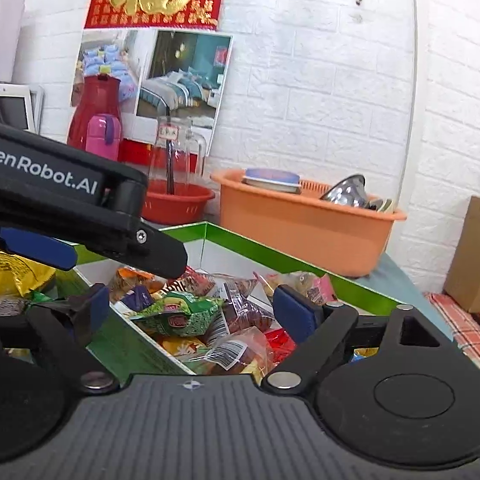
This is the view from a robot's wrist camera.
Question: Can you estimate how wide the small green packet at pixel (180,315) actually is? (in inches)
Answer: 1.2 in.

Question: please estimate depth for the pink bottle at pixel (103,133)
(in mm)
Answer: 539 mm.

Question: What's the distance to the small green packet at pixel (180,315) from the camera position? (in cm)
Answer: 19.8 cm.

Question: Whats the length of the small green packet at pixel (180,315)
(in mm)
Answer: 51 mm.

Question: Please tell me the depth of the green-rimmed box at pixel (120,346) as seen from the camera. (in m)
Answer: 0.195 m.

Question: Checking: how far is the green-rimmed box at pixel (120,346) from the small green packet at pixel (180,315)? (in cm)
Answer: 4.6 cm.

